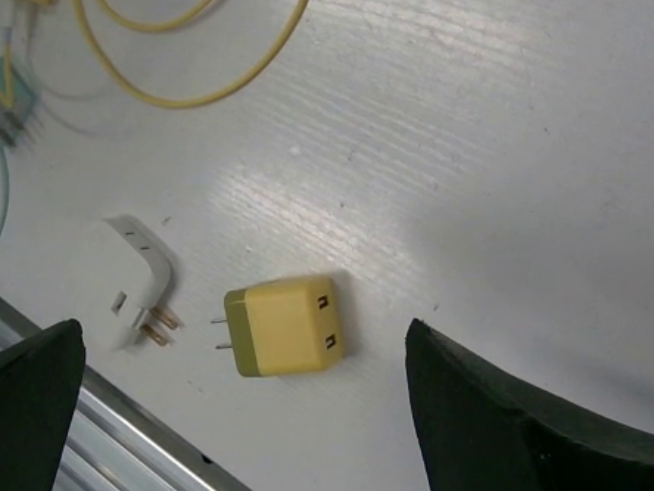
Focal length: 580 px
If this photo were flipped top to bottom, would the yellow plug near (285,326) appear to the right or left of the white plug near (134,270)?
Right.

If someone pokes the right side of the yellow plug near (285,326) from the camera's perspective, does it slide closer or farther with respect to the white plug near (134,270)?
Closer.

